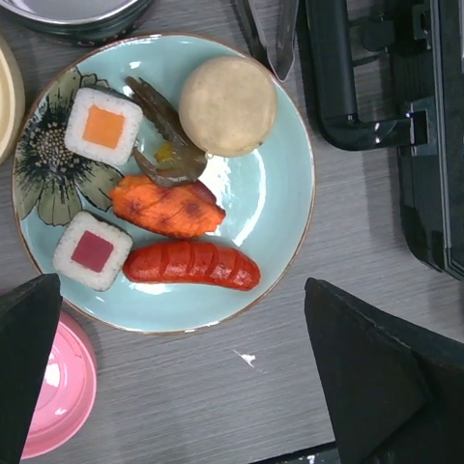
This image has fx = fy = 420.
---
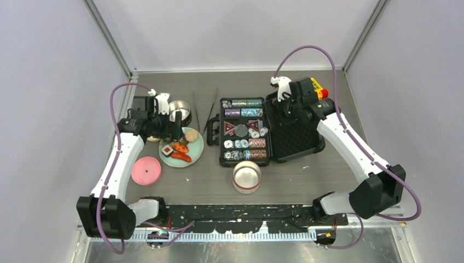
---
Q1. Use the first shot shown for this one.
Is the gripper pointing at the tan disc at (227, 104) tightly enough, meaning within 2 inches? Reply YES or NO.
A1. YES

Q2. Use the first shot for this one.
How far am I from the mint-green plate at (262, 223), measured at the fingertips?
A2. 6.2 inches

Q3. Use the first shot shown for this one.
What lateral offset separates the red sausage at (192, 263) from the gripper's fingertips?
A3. right by 0.2 inches

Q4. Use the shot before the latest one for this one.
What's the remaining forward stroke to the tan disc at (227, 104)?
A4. 5.1 inches

